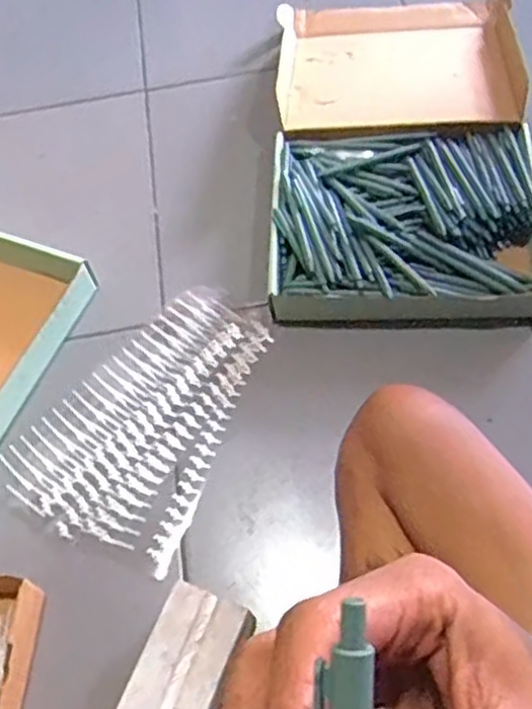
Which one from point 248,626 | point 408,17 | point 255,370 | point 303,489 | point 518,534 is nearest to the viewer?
point 518,534

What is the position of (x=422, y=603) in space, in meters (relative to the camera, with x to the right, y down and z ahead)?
(0.045, 0.071, 0.211)

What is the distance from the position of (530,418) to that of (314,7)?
27.72 inches

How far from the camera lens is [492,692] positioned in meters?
0.206

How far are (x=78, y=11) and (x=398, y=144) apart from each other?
0.626m

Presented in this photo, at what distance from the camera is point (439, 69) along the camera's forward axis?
36.28 inches

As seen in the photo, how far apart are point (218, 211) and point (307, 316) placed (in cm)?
19.8

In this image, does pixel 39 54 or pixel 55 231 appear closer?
pixel 55 231

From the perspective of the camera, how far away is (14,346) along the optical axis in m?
0.854

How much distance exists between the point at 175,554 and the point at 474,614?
52.8 centimetres

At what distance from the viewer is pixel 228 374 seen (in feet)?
2.608

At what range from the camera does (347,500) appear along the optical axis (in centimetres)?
63.2

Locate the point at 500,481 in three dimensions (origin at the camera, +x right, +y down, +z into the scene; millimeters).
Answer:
(184, 100, 570)

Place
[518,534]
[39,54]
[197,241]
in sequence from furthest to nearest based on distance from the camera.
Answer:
[39,54] > [197,241] > [518,534]

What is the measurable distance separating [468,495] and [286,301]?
1.033 ft

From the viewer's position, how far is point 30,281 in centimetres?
86.4

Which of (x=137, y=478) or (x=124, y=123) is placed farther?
(x=124, y=123)

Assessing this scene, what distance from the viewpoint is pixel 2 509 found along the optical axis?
74.3cm

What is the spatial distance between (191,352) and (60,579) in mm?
265

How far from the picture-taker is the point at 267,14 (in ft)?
3.604

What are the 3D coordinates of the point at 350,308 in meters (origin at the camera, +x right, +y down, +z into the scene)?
(0.090, -0.050, 0.777)

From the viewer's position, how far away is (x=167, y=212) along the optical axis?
91.2 centimetres

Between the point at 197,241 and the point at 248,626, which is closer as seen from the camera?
the point at 248,626
